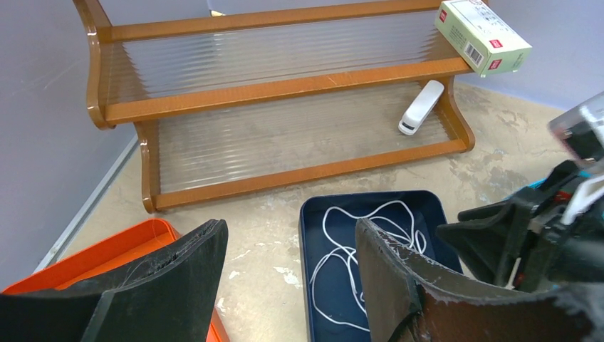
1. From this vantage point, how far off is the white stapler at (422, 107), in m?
around 0.472 metres
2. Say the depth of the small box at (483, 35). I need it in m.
around 0.347 metres
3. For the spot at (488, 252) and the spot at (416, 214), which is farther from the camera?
the spot at (416, 214)
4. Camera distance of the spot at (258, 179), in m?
around 0.435 metres
